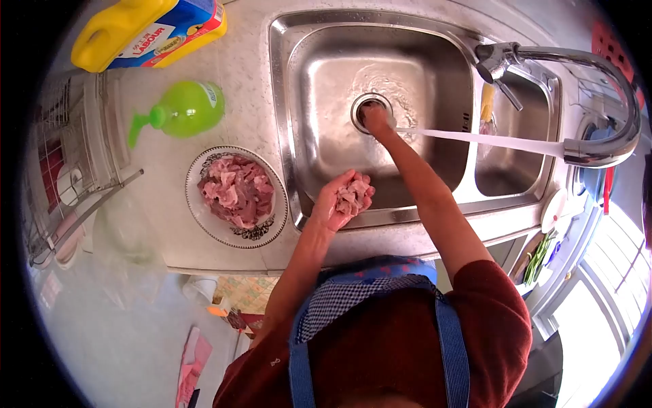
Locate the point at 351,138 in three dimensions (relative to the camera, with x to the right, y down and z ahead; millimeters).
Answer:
(28, -168, 535)

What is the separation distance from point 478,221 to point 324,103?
477 millimetres

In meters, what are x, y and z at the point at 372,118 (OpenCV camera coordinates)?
(0.073, -0.192, 0.450)

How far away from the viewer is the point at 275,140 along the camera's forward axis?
30.8cm

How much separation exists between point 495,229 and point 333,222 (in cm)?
43.5

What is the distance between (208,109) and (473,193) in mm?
550

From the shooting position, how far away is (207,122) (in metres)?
0.247

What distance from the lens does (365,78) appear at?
0.455m

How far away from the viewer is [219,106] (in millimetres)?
247

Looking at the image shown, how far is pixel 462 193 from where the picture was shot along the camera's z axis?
0.426 m

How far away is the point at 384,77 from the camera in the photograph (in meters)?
0.452

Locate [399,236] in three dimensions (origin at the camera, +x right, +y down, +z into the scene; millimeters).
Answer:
(121, 70, 419)

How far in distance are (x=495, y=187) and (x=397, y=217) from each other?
47.1cm

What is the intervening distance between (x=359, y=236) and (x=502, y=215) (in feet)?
1.275

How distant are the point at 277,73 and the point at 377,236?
353 millimetres

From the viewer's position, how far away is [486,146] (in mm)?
501

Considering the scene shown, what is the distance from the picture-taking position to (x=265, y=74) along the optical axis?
0.837ft

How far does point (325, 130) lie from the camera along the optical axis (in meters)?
0.517
